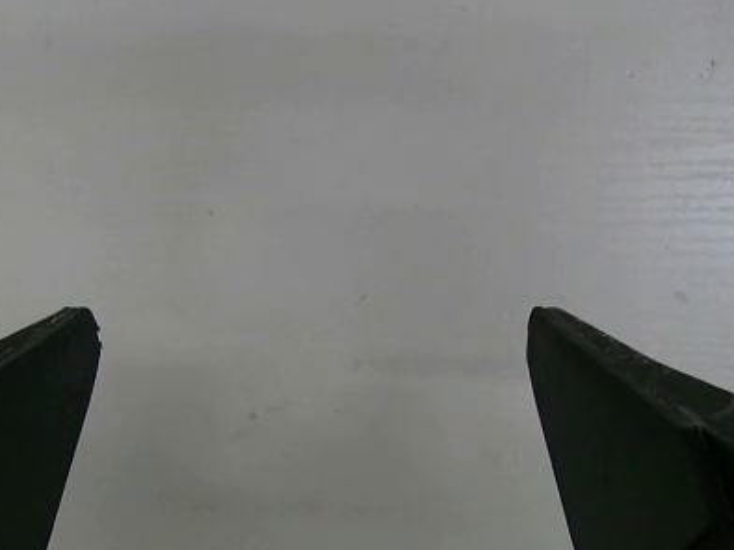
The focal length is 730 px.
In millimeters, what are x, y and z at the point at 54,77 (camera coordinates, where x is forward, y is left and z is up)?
(274, 122, 77)

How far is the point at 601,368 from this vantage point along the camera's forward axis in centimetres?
11.2

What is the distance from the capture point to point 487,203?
0.229 m

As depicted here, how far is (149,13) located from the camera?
0.868 ft

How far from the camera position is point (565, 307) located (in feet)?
0.725

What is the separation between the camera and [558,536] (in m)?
0.218

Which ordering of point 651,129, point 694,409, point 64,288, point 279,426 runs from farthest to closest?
point 64,288, point 279,426, point 651,129, point 694,409

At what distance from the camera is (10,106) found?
279mm

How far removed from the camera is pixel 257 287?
24.7 cm

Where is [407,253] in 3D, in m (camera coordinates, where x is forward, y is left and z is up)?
(0.234, -0.013, 0.007)

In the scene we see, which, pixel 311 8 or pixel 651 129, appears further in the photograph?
pixel 311 8

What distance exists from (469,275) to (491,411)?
4.2 centimetres

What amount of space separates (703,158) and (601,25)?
51 millimetres

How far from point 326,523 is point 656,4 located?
0.626 feet

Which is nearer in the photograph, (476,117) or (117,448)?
(476,117)

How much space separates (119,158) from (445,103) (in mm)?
122

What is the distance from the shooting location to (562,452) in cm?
13.3

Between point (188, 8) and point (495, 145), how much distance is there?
0.124m

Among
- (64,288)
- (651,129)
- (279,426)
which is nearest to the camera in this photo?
(651,129)

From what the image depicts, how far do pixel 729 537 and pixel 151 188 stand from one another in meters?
0.224

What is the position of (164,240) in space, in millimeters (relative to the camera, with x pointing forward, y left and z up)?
(258, 73, 12)

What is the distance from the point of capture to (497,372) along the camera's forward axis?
0.225 meters

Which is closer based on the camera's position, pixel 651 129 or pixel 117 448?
pixel 651 129
